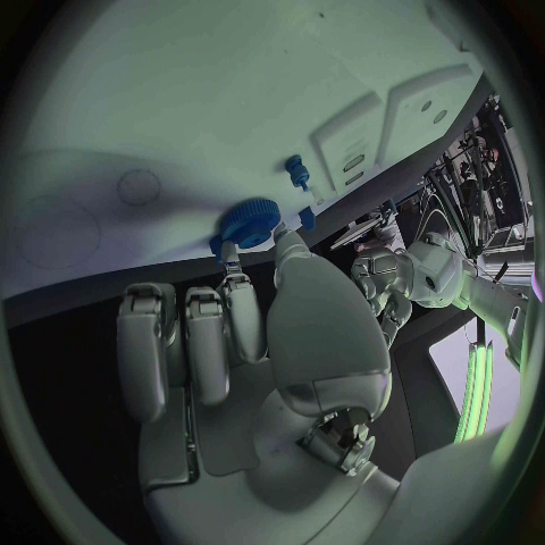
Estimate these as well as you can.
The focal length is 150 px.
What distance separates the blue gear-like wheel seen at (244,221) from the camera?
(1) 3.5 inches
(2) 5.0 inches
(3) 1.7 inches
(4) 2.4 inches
(2) 5.0 inches
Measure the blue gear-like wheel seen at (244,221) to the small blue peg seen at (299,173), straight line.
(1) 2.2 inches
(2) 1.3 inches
(1) 2.2 inches
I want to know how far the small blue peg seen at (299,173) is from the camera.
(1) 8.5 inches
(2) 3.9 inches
(2) 3.9 inches
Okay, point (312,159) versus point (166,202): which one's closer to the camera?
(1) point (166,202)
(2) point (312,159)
(1) point (166,202)
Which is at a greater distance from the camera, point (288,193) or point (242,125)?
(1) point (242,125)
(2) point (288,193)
(2) point (288,193)
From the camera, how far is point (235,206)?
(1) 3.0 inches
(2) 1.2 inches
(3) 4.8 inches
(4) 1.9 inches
(3) 4.8 inches
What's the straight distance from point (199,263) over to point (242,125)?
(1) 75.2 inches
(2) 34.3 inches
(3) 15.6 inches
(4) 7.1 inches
(4) 7.1 inches
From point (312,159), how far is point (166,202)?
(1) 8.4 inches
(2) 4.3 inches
(2) 4.3 inches
